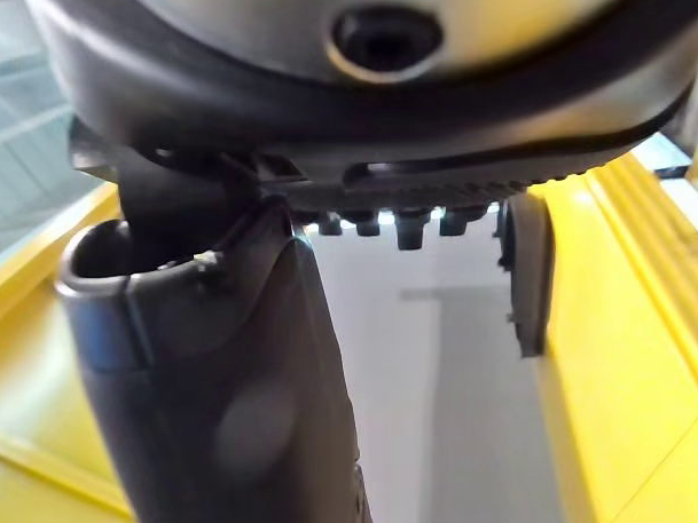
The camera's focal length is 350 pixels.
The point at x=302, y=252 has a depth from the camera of 72 millimetres.
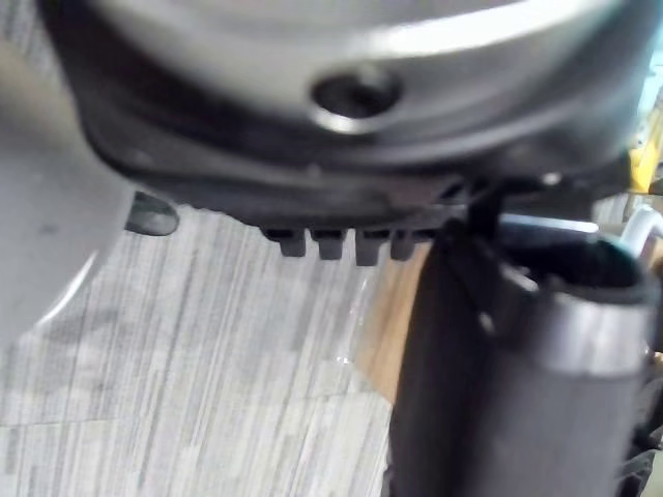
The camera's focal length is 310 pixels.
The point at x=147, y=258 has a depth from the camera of 611 millimetres.
